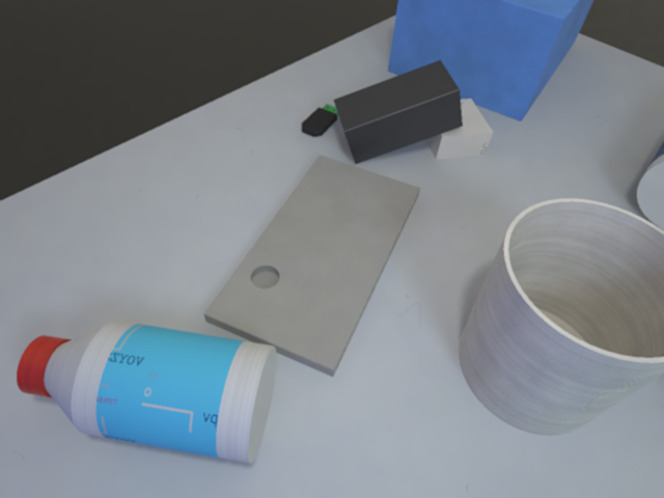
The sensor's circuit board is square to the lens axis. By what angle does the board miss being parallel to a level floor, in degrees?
Around 40 degrees.

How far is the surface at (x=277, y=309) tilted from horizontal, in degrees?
Around 0 degrees.

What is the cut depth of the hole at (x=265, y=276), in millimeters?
Around 7 millimeters.

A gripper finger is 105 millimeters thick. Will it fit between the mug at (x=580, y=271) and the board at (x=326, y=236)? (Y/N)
N.

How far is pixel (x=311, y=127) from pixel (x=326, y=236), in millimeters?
Around 130 millimeters.

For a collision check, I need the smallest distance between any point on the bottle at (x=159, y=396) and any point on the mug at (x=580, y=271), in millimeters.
Around 110 millimeters.

